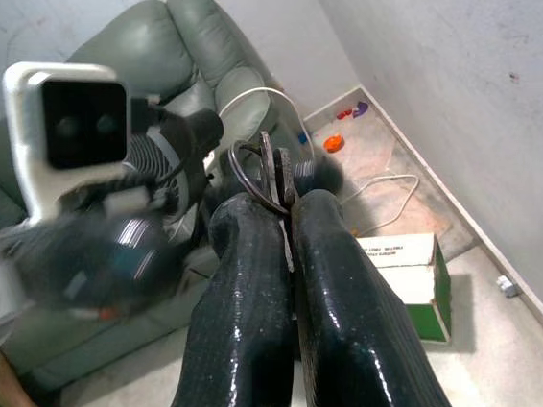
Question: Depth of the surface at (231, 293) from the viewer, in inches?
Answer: 2.4 inches

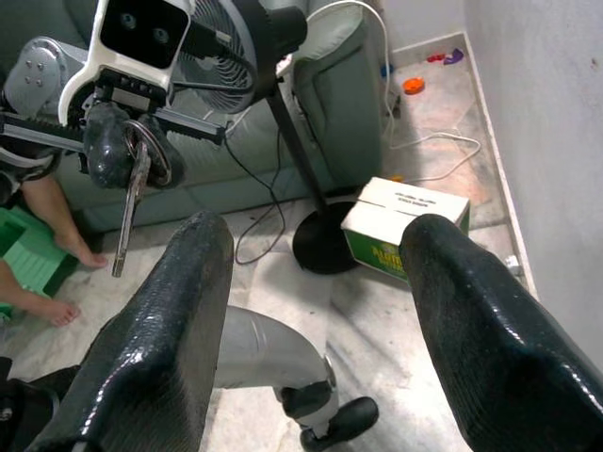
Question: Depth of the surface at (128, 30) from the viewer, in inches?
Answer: 8.2 inches

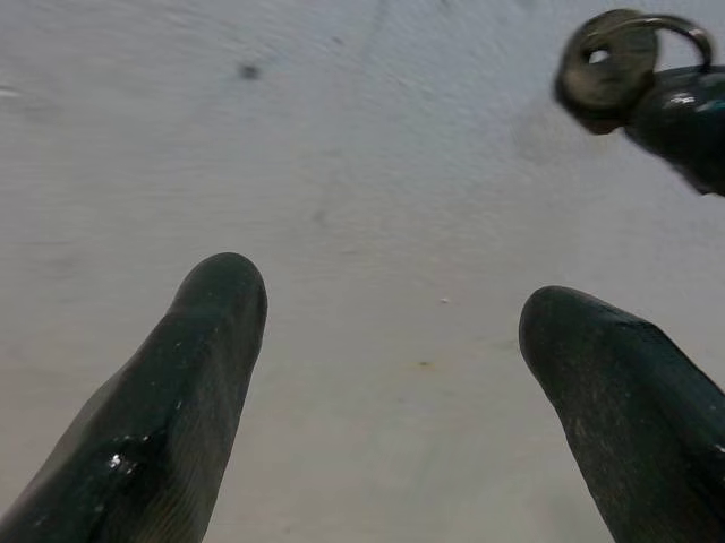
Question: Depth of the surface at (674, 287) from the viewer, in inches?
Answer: 14.9 inches

